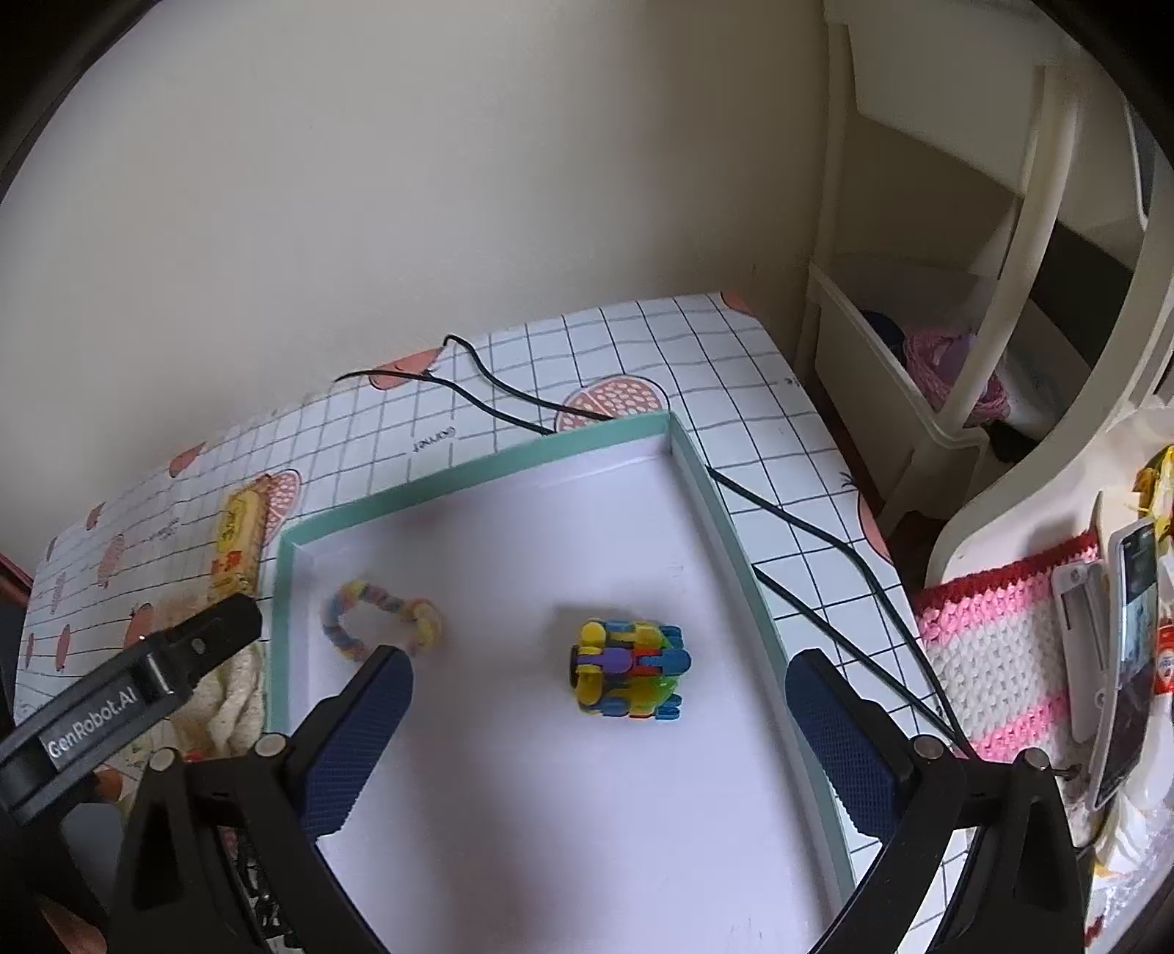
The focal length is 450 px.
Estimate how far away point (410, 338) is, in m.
0.37
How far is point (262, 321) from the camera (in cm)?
30.6
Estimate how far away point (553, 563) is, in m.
0.21
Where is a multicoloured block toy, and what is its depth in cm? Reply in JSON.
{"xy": [625, 664], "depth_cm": 15.0}
